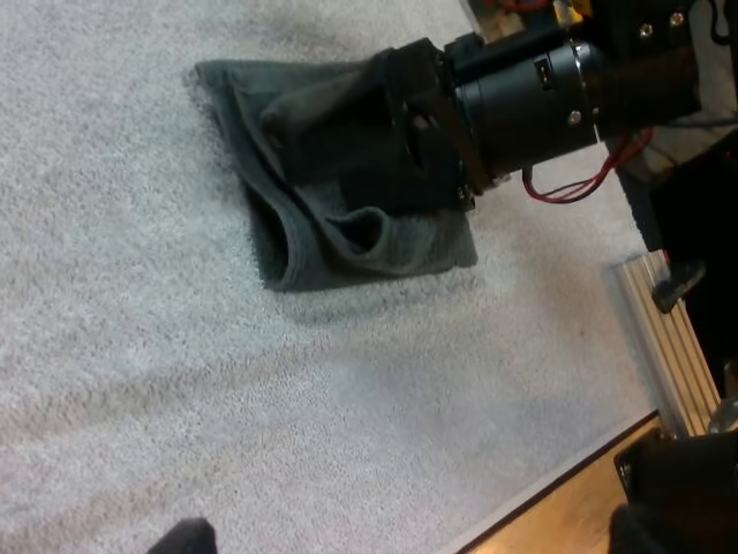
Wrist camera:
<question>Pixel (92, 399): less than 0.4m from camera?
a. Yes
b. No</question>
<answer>a</answer>
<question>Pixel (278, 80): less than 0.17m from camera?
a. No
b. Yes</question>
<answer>a</answer>
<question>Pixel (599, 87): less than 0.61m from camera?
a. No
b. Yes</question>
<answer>b</answer>
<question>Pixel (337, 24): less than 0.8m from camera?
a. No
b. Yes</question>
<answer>b</answer>
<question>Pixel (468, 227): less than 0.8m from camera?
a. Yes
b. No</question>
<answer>a</answer>
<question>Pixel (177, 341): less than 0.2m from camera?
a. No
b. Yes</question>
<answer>a</answer>
